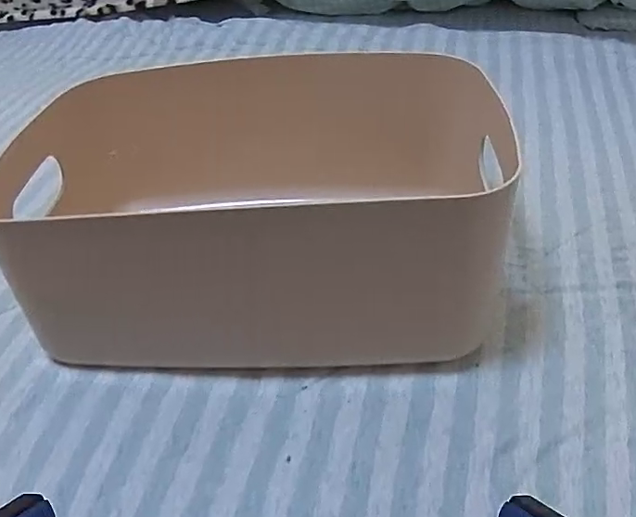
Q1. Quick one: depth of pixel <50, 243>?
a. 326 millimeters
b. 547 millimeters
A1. a.

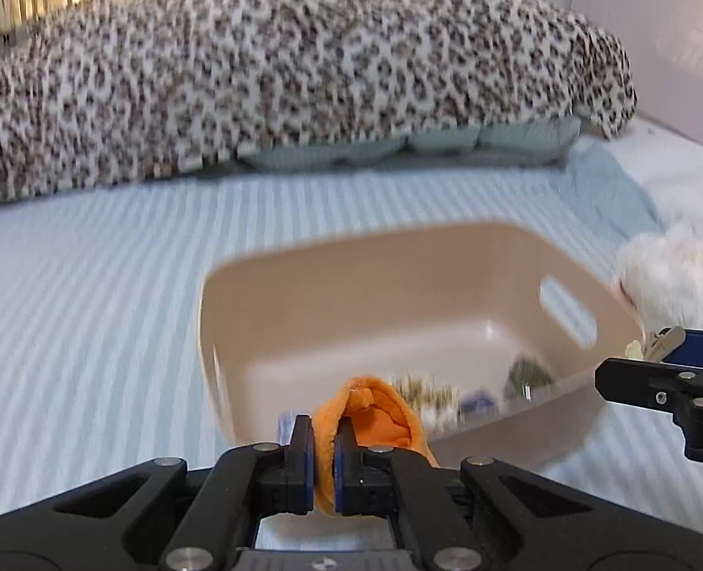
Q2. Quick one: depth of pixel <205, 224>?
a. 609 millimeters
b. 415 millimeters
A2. a.

